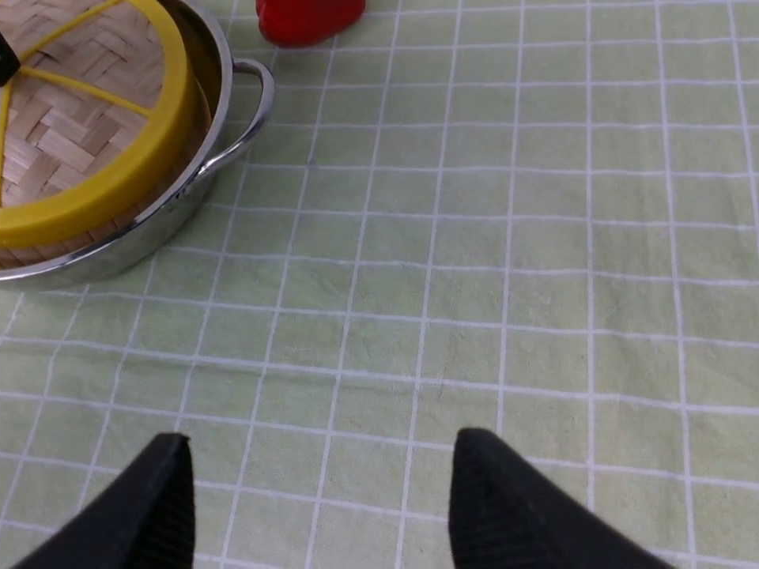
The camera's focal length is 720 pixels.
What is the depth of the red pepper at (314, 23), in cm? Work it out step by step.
True size ~ 7.7 cm
Endpoints: (258, 23), (353, 23)
Size in pixels = 353 - 258 = 95 px
Distance = focal length * true size / size in pixels = 720 * 7.7 / 95 = 58.4 cm
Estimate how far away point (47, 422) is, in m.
0.474
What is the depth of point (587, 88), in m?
0.513
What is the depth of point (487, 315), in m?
0.446
